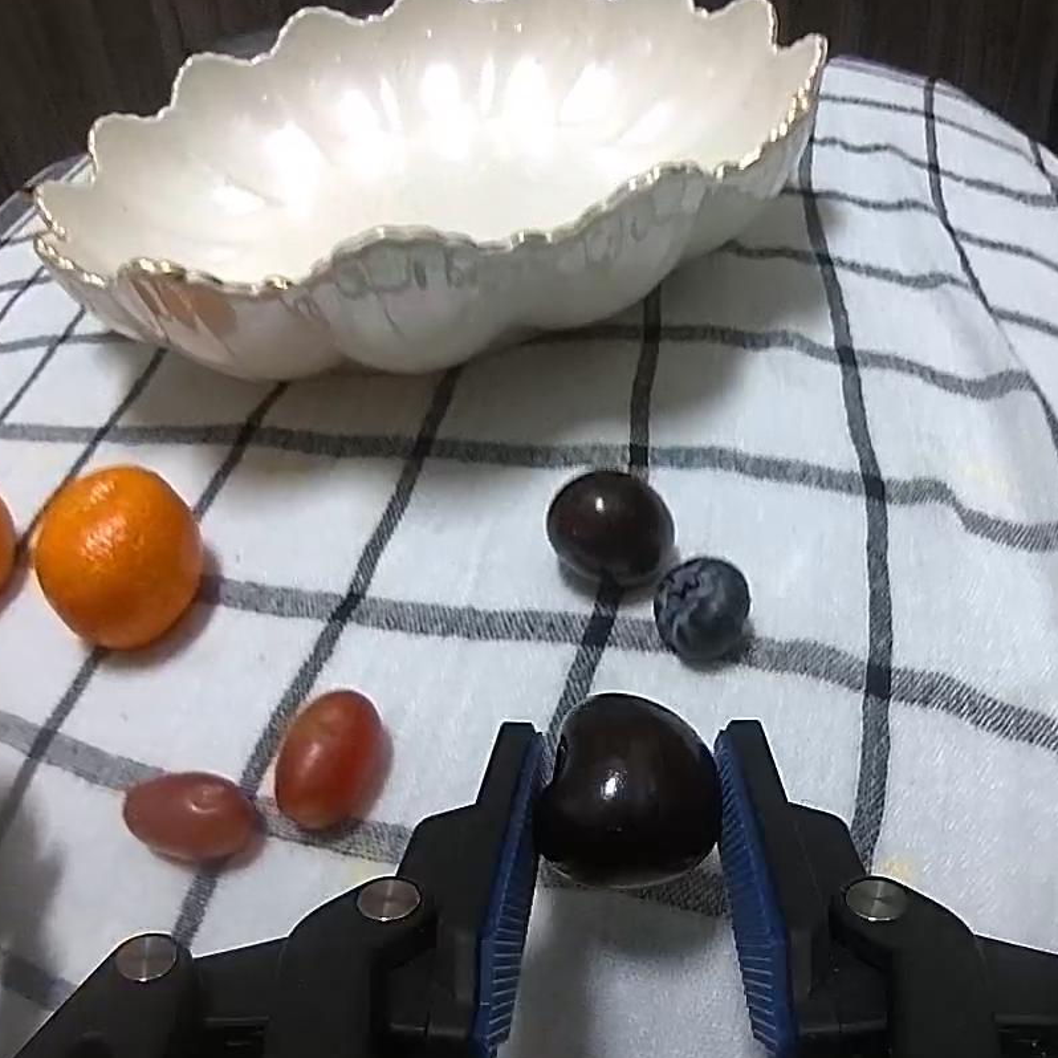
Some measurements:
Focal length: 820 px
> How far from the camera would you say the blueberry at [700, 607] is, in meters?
~0.164 m
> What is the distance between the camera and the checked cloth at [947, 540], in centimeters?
~18.4 cm
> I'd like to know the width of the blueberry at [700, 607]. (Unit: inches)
~0.8 in
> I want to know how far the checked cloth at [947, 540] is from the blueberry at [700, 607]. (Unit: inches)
~2.6 in
